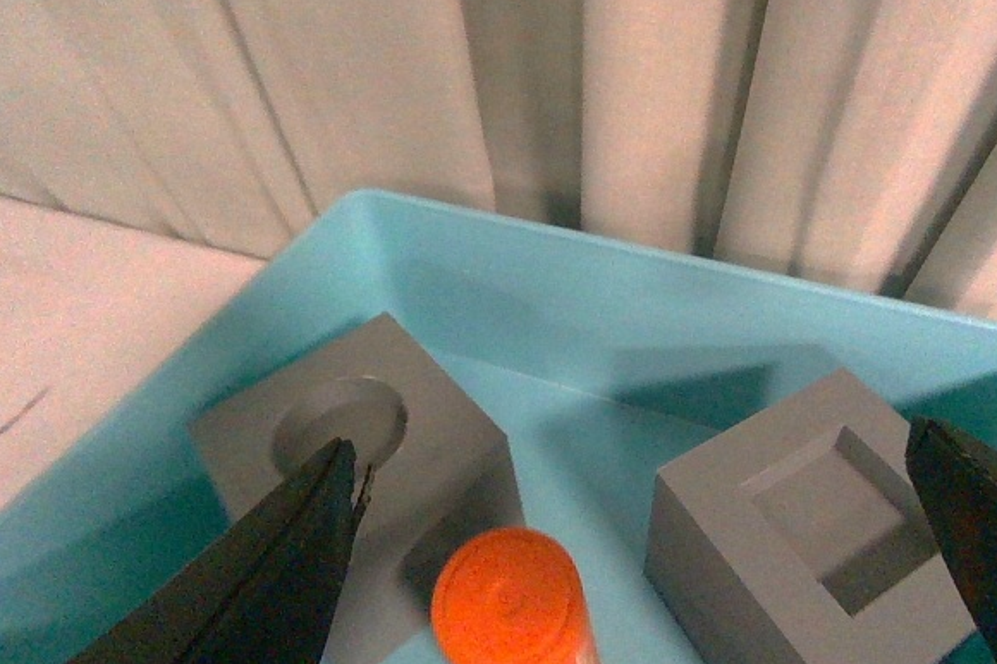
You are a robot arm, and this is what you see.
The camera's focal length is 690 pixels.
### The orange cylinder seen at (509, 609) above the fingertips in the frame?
no

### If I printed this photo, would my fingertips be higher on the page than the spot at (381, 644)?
yes

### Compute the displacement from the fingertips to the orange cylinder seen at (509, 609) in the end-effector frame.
left by 20 millimetres, down by 117 millimetres and forward by 54 millimetres

